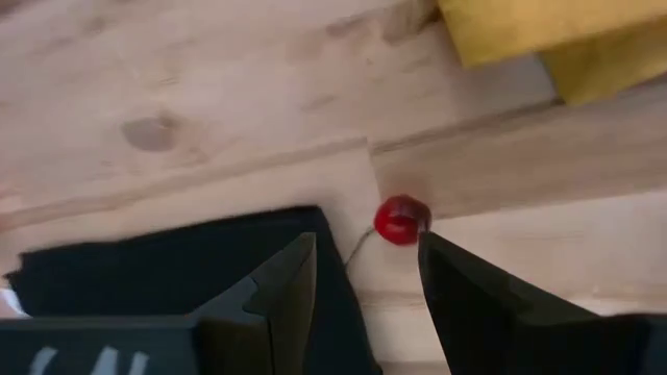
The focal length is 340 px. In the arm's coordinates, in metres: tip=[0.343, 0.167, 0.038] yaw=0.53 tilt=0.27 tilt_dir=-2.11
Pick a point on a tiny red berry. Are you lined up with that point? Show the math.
Tiny red berry: at (403, 220)
Where the gripper would land: (385, 196)
Gap right in the picture ≈ 0.008 m
Gap up in the picture ≈ -0.007 m
Picture right, in the arm's axes = (cos(yaw), sin(yaw)) = (cos(0.53), sin(0.53)) = (0.863, 0.506)
Picture up, in the arm's axes = (-sin(yaw), cos(yaw)) = (-0.506, 0.863)
Move = gap right · picture right + gap up · picture up = 0.008 · (0.863, 0.506) + (-0.007) · (-0.506, 0.863) = (0.010, -0.002) m
Goal = tip + move = (0.343, 0.167) + (0.010, -0.002) = (0.353, 0.165) m
Distance to move = √(0.010² + (-0.002)²) = 0.010 m
Lined up (within 0.02 m)? 0.010 < 0.02, so yes
